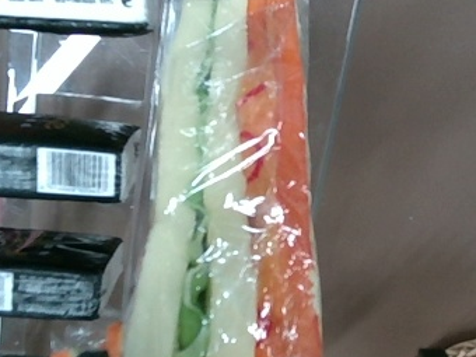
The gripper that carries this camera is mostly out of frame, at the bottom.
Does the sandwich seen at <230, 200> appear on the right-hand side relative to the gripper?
No.

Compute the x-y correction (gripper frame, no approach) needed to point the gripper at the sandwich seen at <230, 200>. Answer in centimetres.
left: 1.4, up: 4.1

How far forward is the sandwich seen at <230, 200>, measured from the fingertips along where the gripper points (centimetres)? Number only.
2.3

